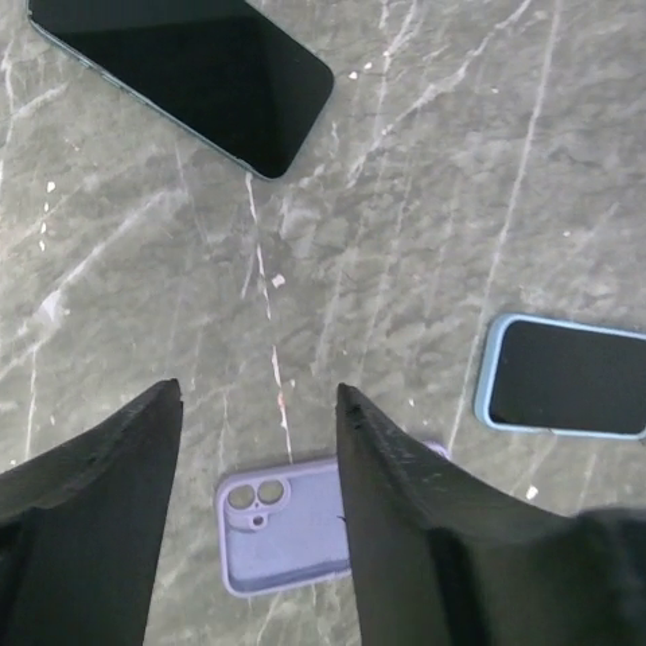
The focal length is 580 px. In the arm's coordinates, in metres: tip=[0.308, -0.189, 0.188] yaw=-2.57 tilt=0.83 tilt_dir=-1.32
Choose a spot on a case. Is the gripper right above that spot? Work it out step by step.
Case: pixel (284, 528)
Where the gripper would land: (165, 323)
Error right in the image ≈ 0.070 m
Error up in the image ≈ -0.127 m
Image right, in the arm's axes = (cos(yaw), sin(yaw)) = (cos(-2.57), sin(-2.57)) = (-0.841, -0.541)
Image up, in the arm's axes = (-sin(yaw), cos(yaw)) = (0.541, -0.841)
Move = error right * image right + error up * image up = 0.070 * (-0.841, -0.541) + (-0.127) * (0.541, -0.841) = (-0.128, 0.069) m
Goal = tip + move = (0.308, -0.189) + (-0.128, 0.069) = (0.180, -0.120) m
Length of the move = sqrt((-0.128)^2 + 0.069^2) = 0.145 m
Lined up (within 0.02 m)? 0.145 >= 0.02, so no
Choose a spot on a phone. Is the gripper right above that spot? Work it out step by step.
Phone: pixel (183, 67)
Where the gripper would land: (165, 323)
Error right in the image ≈ 0.007 m
Error up in the image ≈ 0.130 m
Image right, in the arm's axes = (cos(yaw), sin(yaw)) = (cos(-2.57), sin(-2.57)) = (-0.841, -0.541)
Image up, in the arm's axes = (-sin(yaw), cos(yaw)) = (0.541, -0.841)
Move = error right * image right + error up * image up = 0.007 * (-0.841, -0.541) + 0.130 * (0.541, -0.841) = (0.064, -0.113) m
Goal = tip + move = (0.308, -0.189) + (0.064, -0.113) = (0.372, -0.302) m
Length of the move = sqrt(0.064^2 + (-0.113)^2) = 0.130 m
Lined up (within 0.02 m)? 0.130 >= 0.02, so no
